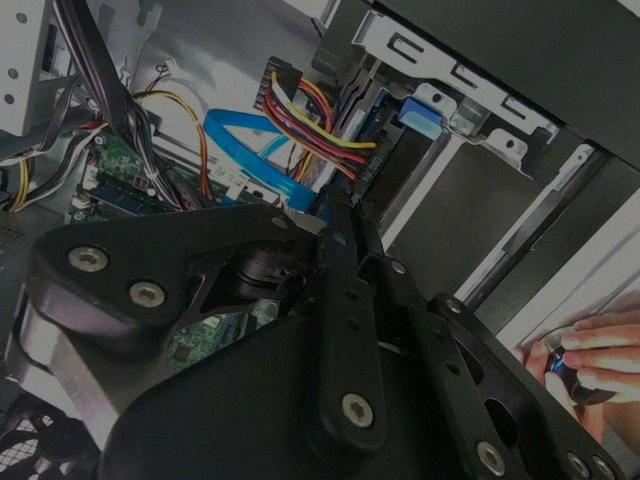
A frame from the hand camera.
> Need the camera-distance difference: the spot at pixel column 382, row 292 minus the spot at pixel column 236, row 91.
-0.182 meters
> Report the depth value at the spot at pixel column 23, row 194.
0.299 meters
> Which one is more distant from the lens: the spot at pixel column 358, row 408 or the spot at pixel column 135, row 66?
the spot at pixel column 135, row 66
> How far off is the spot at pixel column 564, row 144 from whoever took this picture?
0.146 meters
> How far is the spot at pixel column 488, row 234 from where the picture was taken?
0.203 meters
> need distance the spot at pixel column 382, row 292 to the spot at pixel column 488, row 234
0.112 meters
